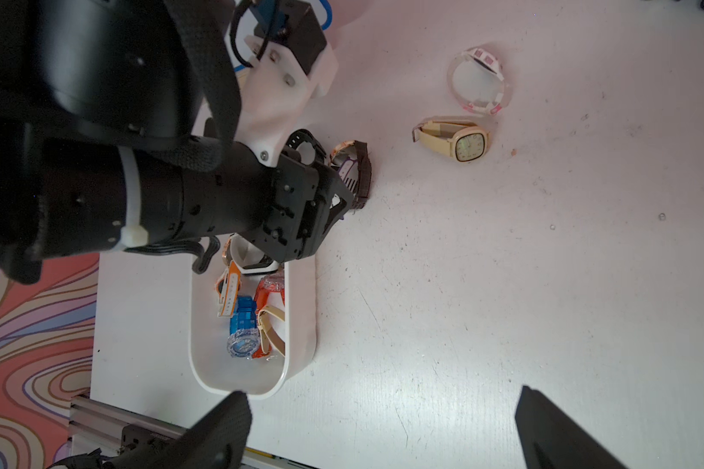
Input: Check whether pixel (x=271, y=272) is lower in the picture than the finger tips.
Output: no
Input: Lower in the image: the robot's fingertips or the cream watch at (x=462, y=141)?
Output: the robot's fingertips
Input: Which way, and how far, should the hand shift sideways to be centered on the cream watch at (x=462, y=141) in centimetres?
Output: 7.0cm to the right
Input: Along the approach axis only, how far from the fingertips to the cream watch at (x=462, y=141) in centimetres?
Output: 23.9cm
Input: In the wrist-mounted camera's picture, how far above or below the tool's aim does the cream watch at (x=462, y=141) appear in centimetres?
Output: 4.3cm up
